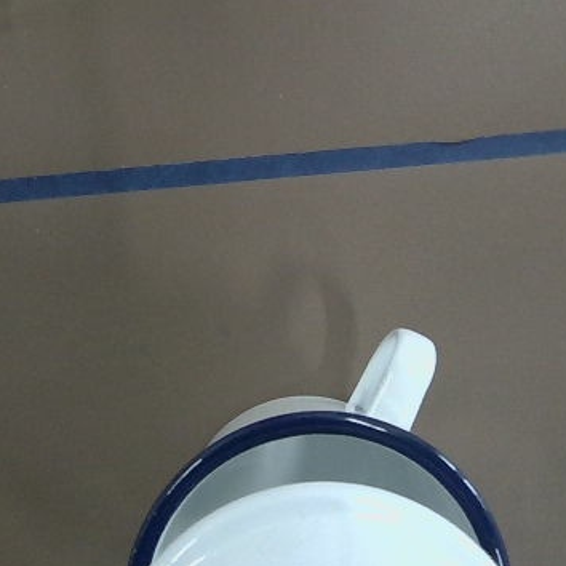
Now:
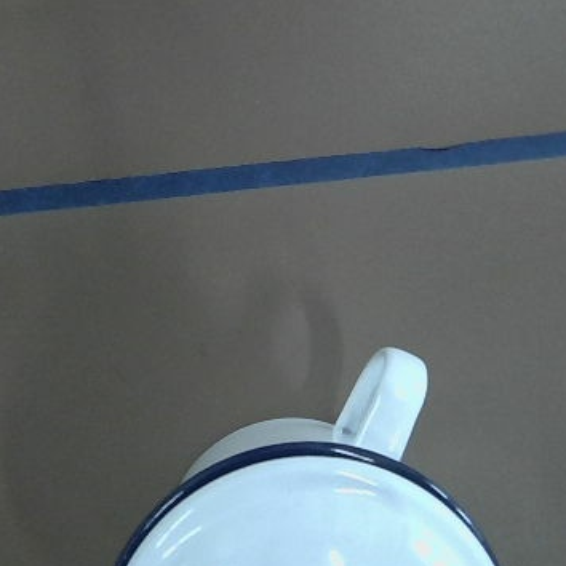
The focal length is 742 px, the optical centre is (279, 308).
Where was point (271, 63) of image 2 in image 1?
[293, 59]
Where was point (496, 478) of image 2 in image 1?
[500, 457]
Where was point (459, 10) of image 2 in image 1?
[473, 11]
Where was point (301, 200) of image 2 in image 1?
[319, 189]
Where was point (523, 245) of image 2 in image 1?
[530, 236]
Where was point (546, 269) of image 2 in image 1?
[551, 259]
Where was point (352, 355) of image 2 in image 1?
[365, 337]
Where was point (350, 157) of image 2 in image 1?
[367, 149]
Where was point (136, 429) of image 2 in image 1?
[160, 402]
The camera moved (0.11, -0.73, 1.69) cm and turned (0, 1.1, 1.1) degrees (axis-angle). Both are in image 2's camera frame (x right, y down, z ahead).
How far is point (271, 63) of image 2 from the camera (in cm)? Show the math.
Match in image 1: (293, 59)
Lens distortion: small
With the camera's turn undone = (293, 59) rotated by (0, -1.1, -1.1) degrees = (274, 59)
Shift in y = 59 - 63 = -4 px, too small to triangulate
Depth by eye ≈ 28.9 cm
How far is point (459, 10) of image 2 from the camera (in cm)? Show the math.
Match in image 1: (473, 11)
Lens distortion: small
With the camera's turn undone = (473, 11) rotated by (0, -1.1, -1.1) degrees = (452, 9)
Shift in x = 452 - 459 = -7 px, too small to triangulate
Depth by eye ≈ 29.0 cm
